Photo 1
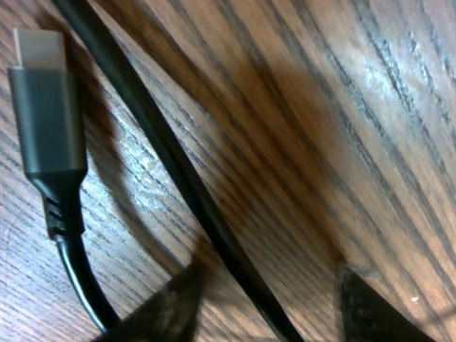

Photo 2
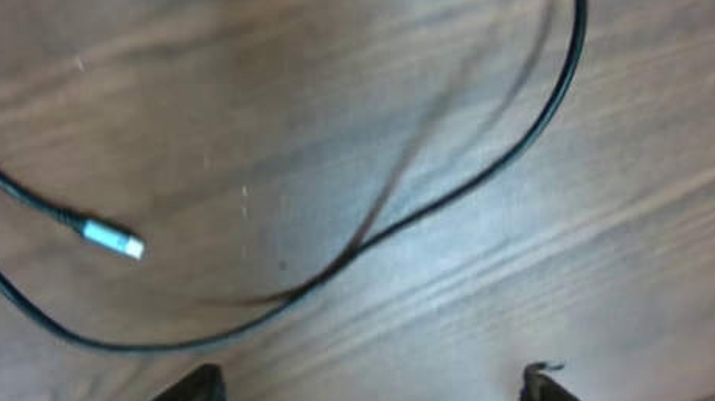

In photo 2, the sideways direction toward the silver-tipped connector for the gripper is left.
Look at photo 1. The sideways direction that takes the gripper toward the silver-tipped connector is left.
